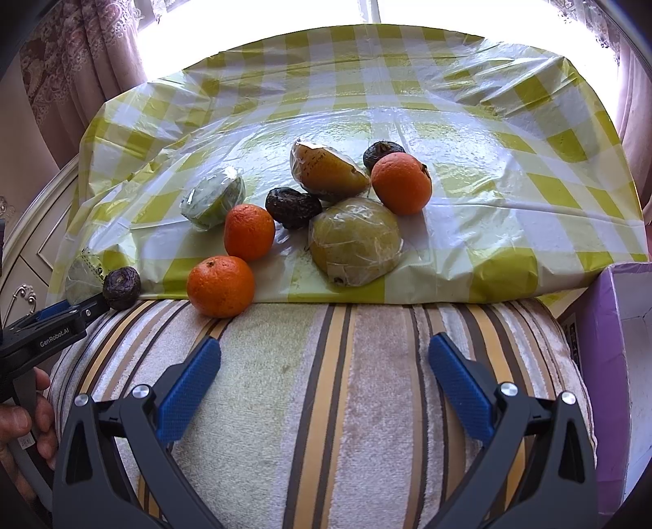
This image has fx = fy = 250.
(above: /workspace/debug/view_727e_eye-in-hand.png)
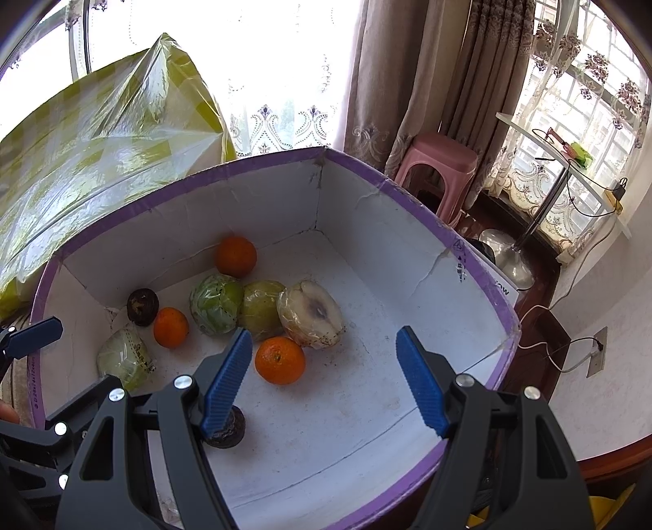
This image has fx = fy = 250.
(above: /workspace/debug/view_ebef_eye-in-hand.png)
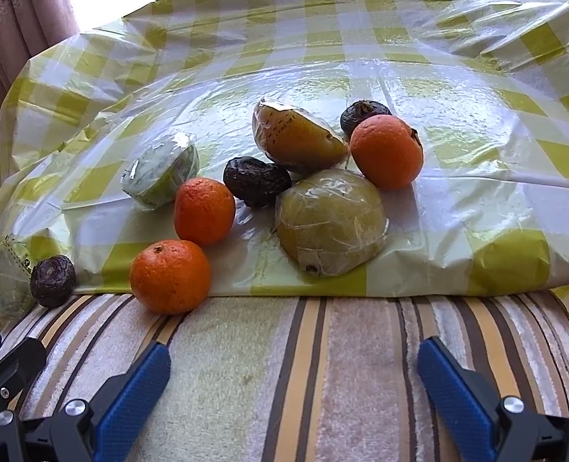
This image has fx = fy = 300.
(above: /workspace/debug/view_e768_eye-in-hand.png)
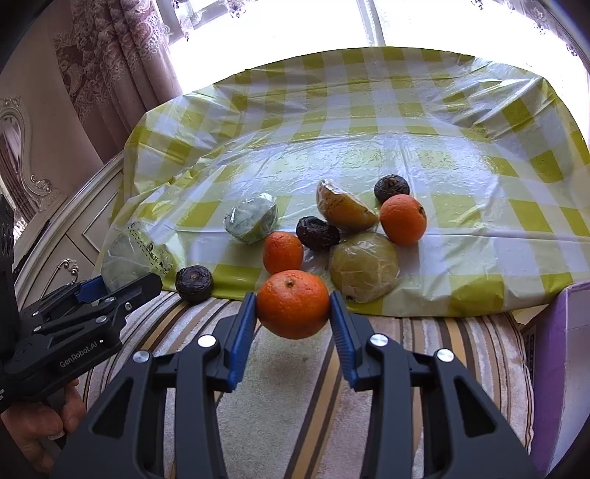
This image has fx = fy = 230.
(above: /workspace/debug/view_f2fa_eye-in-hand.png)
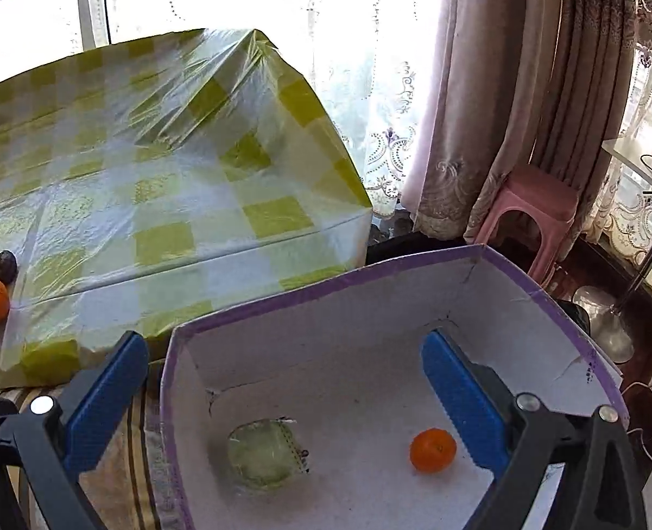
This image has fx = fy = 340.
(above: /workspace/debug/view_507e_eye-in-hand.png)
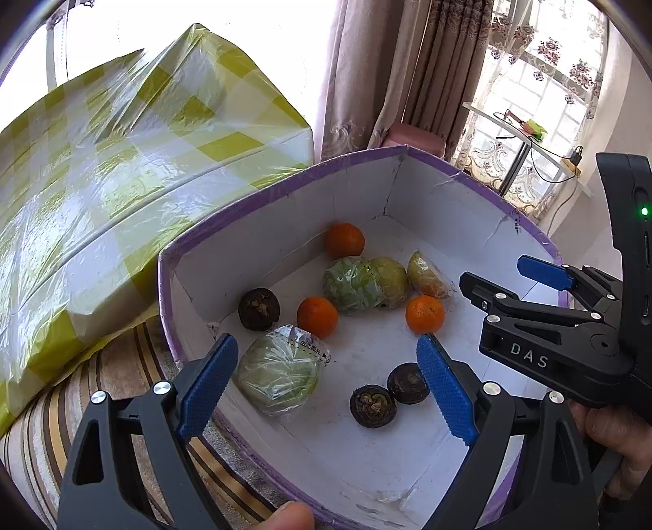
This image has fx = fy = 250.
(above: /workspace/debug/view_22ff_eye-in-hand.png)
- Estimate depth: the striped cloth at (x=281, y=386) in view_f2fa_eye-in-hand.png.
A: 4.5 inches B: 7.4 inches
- A
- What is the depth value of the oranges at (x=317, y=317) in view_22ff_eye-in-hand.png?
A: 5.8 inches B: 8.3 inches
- B
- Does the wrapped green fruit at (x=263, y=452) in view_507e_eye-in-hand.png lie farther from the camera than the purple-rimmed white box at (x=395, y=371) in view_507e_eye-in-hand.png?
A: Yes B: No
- B
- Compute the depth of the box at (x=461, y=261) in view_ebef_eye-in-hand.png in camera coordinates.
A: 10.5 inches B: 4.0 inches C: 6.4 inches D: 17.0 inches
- C
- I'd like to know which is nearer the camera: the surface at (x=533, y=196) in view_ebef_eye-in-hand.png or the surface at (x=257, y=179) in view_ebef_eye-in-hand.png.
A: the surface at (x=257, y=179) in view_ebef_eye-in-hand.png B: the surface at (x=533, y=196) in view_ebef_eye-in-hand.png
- A
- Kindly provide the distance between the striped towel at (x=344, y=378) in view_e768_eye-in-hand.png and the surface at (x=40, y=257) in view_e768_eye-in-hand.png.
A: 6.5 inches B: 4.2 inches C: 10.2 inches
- C
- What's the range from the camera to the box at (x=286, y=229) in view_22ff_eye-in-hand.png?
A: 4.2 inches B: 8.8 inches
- B
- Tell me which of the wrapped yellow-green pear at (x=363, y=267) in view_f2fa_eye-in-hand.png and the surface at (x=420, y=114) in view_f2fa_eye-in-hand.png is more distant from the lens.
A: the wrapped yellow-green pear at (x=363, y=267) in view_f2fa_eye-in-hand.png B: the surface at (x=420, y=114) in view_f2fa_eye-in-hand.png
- B
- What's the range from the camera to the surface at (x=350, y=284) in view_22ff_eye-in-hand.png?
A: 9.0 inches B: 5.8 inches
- A
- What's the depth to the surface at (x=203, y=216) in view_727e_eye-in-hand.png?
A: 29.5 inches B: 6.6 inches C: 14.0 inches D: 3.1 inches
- B
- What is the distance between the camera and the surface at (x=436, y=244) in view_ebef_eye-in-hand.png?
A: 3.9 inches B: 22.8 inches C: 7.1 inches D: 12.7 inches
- C
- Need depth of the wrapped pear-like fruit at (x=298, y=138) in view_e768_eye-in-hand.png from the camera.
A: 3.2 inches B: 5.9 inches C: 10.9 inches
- B
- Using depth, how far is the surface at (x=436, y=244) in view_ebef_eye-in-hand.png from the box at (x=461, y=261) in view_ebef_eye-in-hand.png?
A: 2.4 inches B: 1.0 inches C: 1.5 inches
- B
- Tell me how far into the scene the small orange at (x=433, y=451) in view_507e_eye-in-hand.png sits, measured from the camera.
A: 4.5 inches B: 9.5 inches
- B
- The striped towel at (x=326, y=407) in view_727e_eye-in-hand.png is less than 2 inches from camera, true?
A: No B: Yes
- A
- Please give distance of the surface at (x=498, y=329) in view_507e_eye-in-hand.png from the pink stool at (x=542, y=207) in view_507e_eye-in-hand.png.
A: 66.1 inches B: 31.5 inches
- B
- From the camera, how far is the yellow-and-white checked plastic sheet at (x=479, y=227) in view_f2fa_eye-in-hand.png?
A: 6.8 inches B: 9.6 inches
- A
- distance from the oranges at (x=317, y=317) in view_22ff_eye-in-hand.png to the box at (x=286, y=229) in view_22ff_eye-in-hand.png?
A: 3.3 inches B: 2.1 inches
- A
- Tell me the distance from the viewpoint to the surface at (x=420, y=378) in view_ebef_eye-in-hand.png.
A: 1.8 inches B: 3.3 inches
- B
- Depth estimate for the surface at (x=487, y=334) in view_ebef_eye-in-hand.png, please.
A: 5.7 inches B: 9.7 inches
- A
